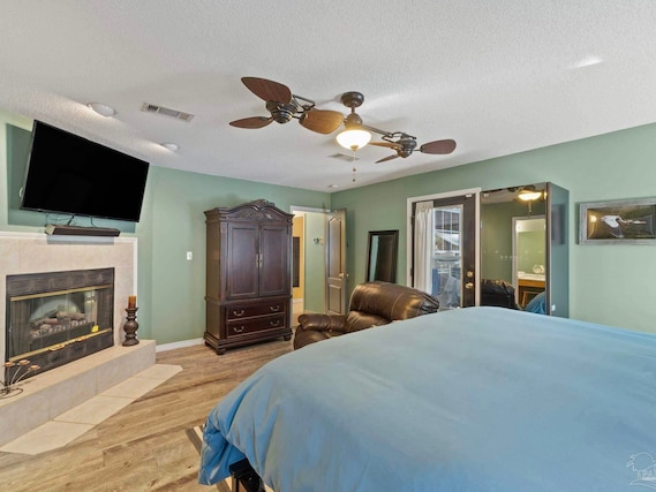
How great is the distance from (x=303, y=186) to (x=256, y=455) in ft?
15.0

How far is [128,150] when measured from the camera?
3.39m

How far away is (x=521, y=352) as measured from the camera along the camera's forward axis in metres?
1.44

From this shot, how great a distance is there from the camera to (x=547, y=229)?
2.80 m

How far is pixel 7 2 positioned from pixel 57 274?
89.3 inches

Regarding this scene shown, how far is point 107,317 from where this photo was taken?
10.9 feet

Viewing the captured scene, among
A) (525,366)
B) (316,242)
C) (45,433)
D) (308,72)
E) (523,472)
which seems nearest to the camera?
(523,472)

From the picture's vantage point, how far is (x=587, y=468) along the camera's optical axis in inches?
27.3

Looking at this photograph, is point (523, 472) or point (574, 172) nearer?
point (523, 472)

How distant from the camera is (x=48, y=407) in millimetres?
2375

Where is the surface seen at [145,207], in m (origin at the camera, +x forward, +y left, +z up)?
(3.86, 2.35, 0.49)

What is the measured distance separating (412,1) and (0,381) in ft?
12.2

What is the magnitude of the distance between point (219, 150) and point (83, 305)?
7.13 feet

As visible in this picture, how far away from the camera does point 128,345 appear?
3.37 metres

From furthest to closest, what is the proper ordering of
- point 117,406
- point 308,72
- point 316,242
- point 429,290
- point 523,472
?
point 316,242 > point 429,290 > point 117,406 > point 308,72 > point 523,472

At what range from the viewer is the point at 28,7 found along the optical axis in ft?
4.50

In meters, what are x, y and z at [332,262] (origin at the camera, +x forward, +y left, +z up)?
(5.62, -0.08, -0.30)

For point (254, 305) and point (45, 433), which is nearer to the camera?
point (45, 433)

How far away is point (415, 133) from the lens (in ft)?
9.39

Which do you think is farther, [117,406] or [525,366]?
[117,406]

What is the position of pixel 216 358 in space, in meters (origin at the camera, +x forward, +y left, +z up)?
(3.79, 1.41, -1.42)

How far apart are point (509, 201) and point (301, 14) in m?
2.65

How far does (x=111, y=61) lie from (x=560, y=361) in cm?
282
